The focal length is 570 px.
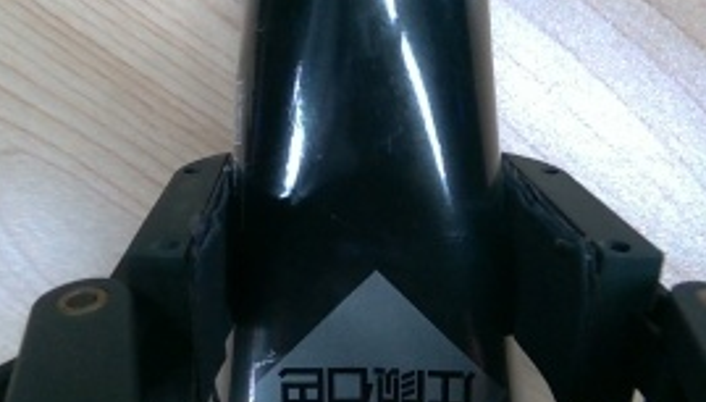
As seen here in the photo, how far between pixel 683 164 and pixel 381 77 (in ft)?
0.24

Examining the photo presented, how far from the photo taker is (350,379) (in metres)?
0.08

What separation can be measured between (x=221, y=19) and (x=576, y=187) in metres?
0.08

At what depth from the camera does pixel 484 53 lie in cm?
8.5

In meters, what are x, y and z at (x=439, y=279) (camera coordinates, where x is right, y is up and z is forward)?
(0.012, -0.011, 0.079)

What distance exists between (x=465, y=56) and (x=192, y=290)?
0.05 meters

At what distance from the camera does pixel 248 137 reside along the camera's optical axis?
0.276ft

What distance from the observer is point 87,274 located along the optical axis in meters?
0.12

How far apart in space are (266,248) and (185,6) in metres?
0.06

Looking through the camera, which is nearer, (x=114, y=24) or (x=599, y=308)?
(x=599, y=308)

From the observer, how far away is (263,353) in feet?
0.26

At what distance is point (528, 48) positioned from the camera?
4.54 inches

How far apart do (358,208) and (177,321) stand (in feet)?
0.09

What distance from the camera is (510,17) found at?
0.12 meters

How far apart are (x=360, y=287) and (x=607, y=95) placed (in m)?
0.07

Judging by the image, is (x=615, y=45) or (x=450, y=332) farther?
(x=615, y=45)

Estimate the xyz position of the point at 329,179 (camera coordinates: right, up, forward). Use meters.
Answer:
(-0.003, 0.003, 0.080)

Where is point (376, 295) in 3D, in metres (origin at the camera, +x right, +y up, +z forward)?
(0.003, -0.013, 0.078)

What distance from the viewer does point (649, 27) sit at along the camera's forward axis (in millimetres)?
114

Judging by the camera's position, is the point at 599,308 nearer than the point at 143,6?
Yes

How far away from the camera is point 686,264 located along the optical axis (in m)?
0.12
